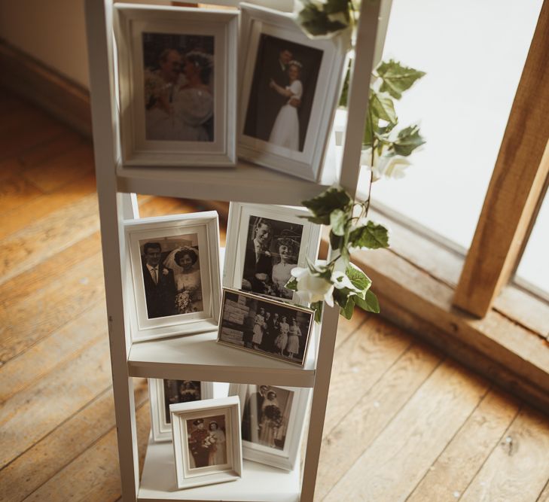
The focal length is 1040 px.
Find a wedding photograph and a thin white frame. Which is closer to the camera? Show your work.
Wedding photograph: at (174, 274), depth ≈ 170.7 cm
Thin white frame: at (135, 85), depth ≈ 146.4 cm
Comparison: 146.4 < 170.7
Answer: thin white frame
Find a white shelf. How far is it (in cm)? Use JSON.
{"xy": [217, 362], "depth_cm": 167.2}
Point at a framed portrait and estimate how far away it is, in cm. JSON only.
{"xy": [177, 85], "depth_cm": 147.2}
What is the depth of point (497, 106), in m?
2.070
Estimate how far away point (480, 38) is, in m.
2.015
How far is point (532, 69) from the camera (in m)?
1.828
